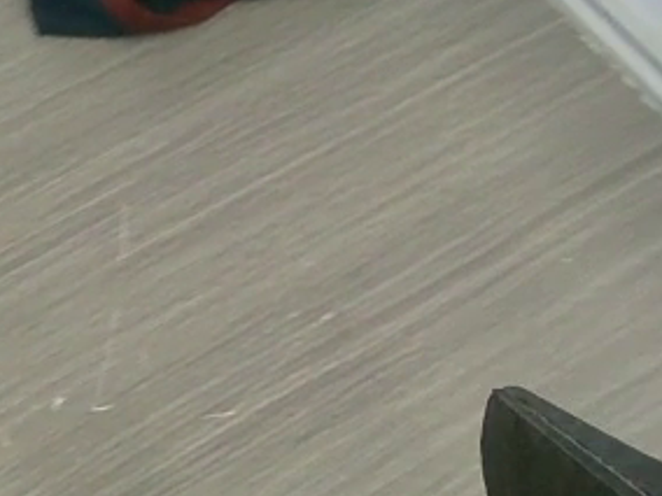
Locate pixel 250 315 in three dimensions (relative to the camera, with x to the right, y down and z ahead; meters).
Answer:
(-0.034, 0.028, 0.379)

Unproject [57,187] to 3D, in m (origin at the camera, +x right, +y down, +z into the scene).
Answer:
(-0.125, -0.028, 0.408)

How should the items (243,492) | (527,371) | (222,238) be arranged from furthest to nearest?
(222,238) > (527,371) > (243,492)

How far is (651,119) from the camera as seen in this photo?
16.96 inches

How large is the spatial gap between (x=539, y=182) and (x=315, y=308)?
115mm

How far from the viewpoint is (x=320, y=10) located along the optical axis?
459 millimetres

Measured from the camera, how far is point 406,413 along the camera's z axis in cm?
36.1

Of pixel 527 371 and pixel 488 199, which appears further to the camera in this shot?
pixel 488 199

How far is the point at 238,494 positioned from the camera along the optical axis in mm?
343

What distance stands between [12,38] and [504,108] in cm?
24.1

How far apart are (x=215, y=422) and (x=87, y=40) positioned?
209 millimetres

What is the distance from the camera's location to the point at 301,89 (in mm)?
436

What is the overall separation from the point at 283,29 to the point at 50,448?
9.06 inches

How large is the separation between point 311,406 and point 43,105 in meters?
0.20

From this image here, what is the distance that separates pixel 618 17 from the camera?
467 millimetres

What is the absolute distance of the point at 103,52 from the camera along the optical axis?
445 millimetres

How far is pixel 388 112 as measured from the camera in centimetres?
43.0

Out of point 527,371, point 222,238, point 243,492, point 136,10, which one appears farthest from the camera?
point 136,10

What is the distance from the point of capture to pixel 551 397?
366 mm

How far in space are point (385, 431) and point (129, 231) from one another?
0.462ft

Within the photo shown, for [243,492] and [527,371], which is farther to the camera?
[527,371]

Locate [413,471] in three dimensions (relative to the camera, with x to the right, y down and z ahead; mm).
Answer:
(31, 85, 350)

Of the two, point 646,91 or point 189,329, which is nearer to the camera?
point 189,329
